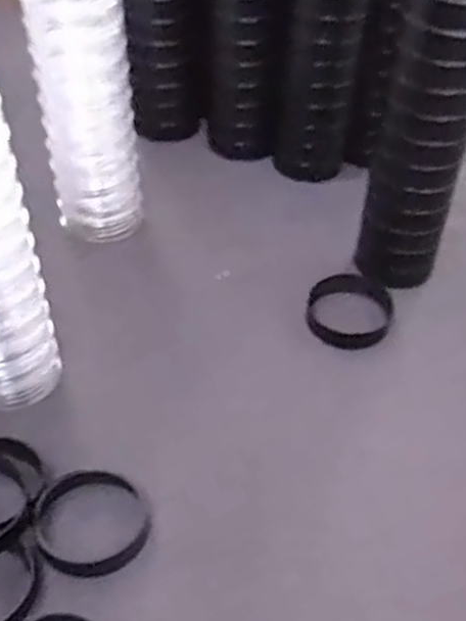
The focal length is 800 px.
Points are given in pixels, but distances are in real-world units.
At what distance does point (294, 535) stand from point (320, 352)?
0.550ft

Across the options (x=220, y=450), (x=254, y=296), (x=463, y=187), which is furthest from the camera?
(x=463, y=187)

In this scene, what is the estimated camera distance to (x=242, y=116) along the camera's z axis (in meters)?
0.766

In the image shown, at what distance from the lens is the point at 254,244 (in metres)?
0.715

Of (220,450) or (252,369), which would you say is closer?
(220,450)

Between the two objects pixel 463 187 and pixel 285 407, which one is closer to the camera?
pixel 285 407

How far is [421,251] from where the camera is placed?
64.6 cm

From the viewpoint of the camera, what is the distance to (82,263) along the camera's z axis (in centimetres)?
69.3

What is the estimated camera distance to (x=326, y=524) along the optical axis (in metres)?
0.491

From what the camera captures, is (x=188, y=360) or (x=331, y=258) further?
(x=331, y=258)

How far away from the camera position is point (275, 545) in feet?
1.563

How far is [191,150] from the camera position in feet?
2.645

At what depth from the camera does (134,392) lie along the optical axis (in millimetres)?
573

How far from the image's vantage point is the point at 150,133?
80.7cm

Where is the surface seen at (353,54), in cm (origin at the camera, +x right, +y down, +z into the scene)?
(10.3, -21.4, 70.2)

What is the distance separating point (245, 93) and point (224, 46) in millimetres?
44

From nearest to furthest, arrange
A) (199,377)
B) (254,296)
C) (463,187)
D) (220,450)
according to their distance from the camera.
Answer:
(220,450)
(199,377)
(254,296)
(463,187)

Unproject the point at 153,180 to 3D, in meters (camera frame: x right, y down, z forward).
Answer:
(-0.073, -0.120, 0.776)

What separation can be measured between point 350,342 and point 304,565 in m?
0.202

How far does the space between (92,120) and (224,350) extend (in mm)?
209

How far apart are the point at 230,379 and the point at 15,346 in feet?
0.495

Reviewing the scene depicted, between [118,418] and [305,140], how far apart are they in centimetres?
33.5

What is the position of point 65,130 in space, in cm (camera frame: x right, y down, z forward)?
(-12.9, -13.7, 64.8)
